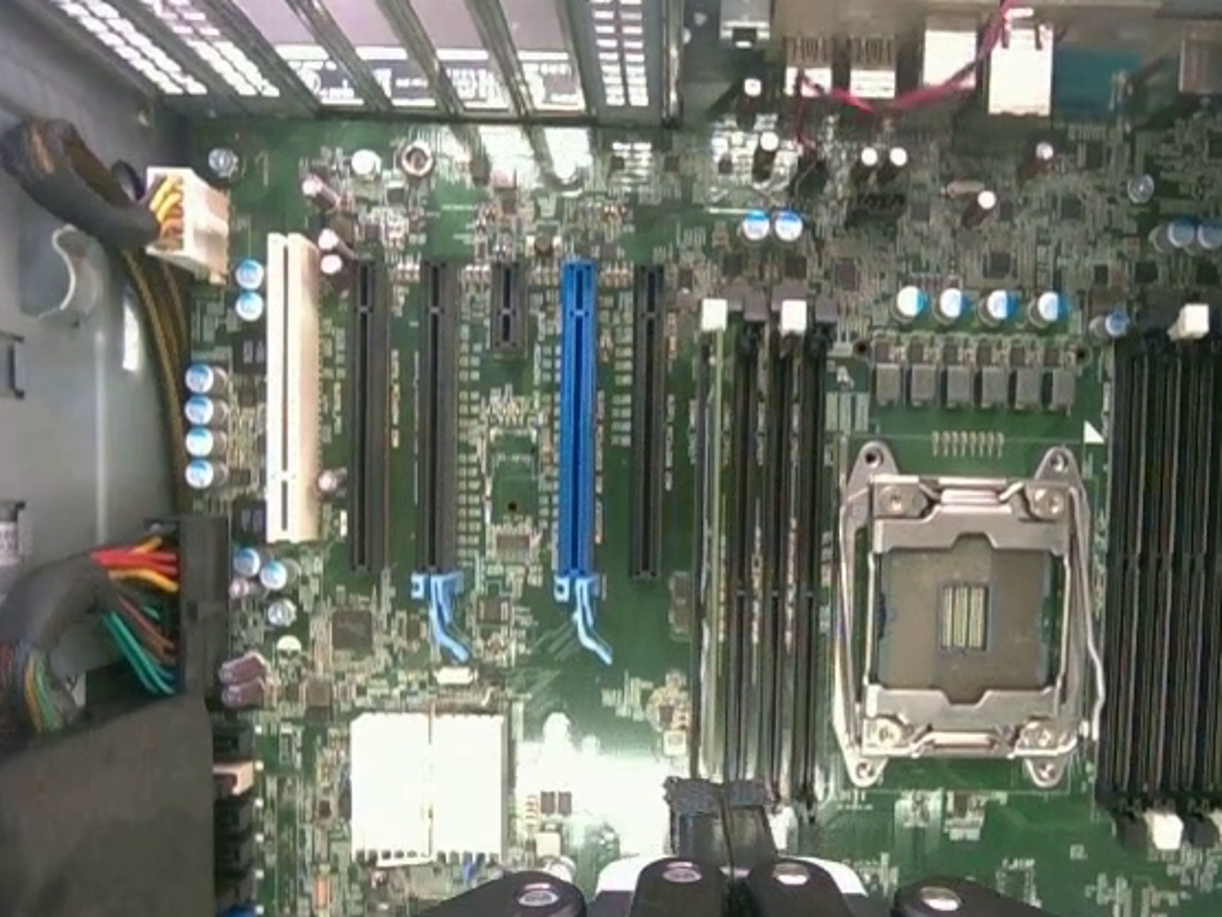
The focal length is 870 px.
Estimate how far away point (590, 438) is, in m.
0.253
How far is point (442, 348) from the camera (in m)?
0.253
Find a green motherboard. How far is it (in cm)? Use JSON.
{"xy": [480, 709], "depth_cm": 26.1}
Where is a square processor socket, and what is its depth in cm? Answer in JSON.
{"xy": [963, 621], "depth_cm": 25.9}
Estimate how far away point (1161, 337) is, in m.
0.246
